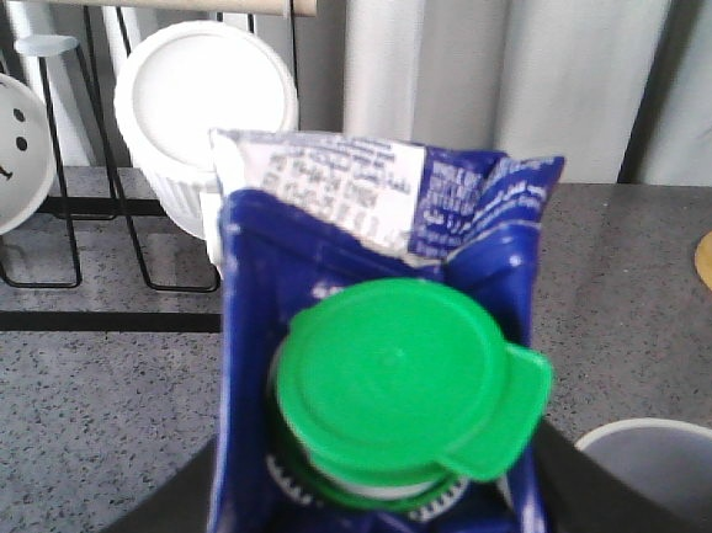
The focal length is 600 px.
Does reaching the cup with the camera take a longer move than reaching the green cap @ x=403, y=388?
yes
If detections are sorted by top-left-origin y in descending order, which comes first, the cup or the green cap @ x=403, y=388?
the cup
Considering only the cup and the green cap @ x=403, y=388, is the green cap @ x=403, y=388 in the foreground or the background?
the foreground
Turn the picture upside down. Is the green cap @ x=403, y=388 now to the right or left of the cup?
right
If the cup tows the green cap @ x=403, y=388 behind it, which way is the pair heading in the image, left or right?
right
